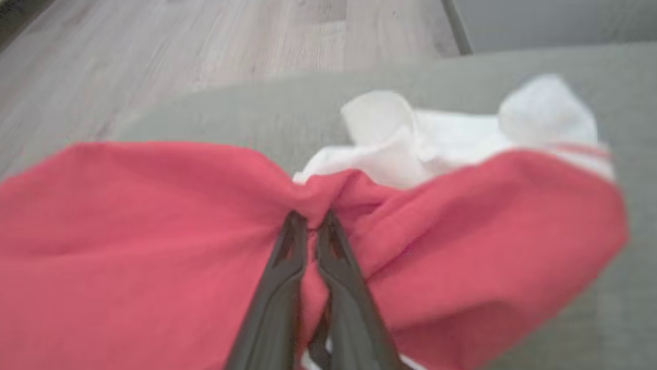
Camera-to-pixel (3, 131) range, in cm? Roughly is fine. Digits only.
92
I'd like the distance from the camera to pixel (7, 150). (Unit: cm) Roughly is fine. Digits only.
85
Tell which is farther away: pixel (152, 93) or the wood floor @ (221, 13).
wood floor @ (221, 13)
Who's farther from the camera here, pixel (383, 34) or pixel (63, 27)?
pixel (63, 27)
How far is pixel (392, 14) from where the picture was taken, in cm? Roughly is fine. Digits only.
100
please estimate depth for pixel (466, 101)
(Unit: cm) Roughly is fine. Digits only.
20
